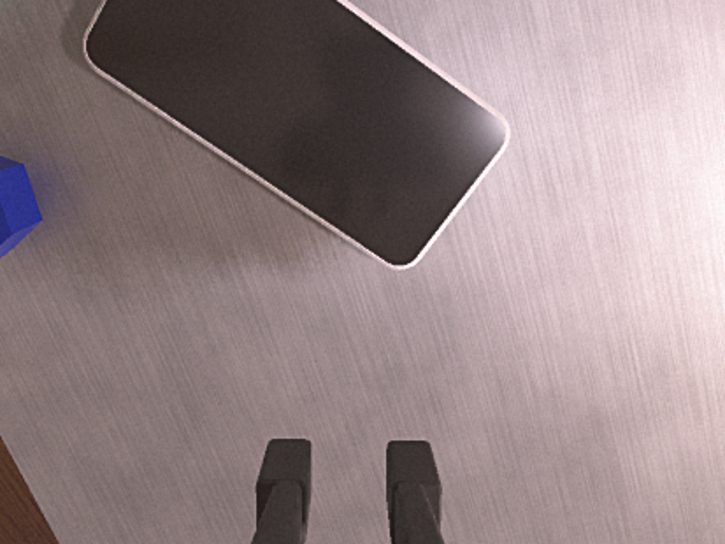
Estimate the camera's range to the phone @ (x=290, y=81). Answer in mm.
192 mm.
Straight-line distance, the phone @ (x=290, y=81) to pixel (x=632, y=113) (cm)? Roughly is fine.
12 cm.
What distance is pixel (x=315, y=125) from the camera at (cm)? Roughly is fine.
20 cm.
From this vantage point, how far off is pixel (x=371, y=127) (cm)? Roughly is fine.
20 cm.
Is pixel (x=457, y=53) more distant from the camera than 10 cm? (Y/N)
Y.
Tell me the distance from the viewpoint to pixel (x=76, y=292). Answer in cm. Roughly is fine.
23 cm.
